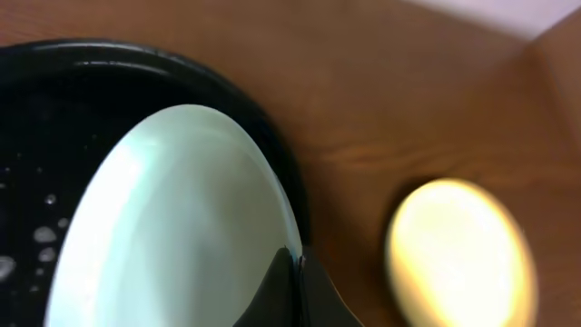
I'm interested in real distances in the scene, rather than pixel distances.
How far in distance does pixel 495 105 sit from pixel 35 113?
1.932 ft

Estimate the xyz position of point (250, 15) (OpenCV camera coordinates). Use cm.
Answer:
(-4.9, -19.1, 38.4)

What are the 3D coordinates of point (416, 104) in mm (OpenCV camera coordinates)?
(180, -80, 411)

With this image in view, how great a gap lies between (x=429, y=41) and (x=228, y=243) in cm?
48.8

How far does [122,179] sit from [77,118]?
0.161 meters

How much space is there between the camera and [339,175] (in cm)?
33.4

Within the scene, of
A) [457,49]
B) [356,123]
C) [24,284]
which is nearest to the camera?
[24,284]

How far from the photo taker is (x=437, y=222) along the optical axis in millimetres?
343

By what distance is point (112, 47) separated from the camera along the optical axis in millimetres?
292

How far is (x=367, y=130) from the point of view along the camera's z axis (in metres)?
0.370

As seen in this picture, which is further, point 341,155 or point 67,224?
point 341,155

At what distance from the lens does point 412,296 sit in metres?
0.301

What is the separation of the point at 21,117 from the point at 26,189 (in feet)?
0.220

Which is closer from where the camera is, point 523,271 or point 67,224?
point 67,224

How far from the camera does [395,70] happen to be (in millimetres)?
424

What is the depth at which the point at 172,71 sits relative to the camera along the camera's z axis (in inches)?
12.08

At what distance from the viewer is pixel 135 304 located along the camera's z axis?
5.70 inches

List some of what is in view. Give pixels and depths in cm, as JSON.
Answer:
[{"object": "yellow plate", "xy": [458, 250], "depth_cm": 33.8}, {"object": "tray", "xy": [226, 85], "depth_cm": 31.5}, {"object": "counter", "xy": [364, 91], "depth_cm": 39.2}, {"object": "mint plate", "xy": [172, 218], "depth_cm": 14.2}]
